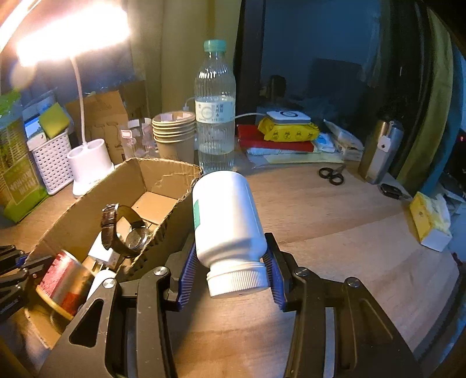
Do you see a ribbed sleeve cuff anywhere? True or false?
False.

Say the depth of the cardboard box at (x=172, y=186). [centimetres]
25.6 cm.

